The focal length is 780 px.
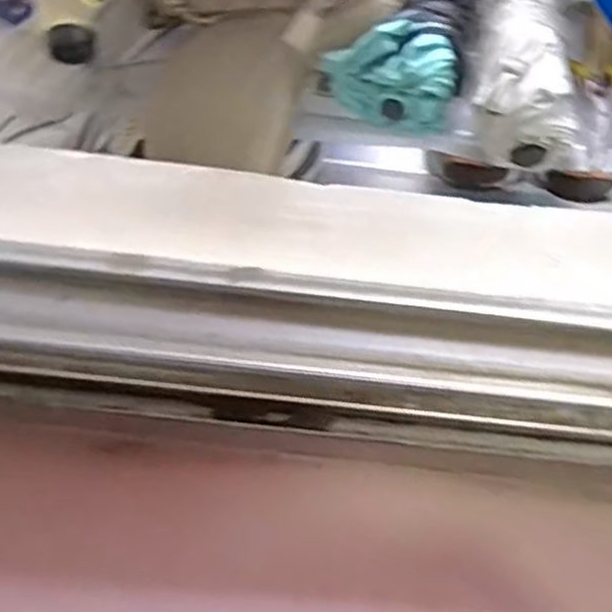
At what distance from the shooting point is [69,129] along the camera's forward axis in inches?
29.30

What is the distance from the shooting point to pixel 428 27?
1.724 feet

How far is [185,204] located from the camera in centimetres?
50.7

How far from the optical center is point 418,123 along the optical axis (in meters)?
0.536

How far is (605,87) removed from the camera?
52.6 cm

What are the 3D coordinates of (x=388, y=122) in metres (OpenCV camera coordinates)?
(0.060, -0.129, 0.537)

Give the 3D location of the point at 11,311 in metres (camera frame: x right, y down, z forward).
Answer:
(-0.145, 0.000, 0.451)

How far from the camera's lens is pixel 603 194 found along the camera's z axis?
2.141 feet

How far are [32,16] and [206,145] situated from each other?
147 mm

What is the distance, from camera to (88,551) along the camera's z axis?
1.625 ft

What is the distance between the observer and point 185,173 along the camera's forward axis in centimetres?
51.4

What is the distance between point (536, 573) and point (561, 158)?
0.275 metres

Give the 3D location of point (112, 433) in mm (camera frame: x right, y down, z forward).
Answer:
(-90, 62, 428)

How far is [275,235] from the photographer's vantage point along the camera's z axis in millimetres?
498
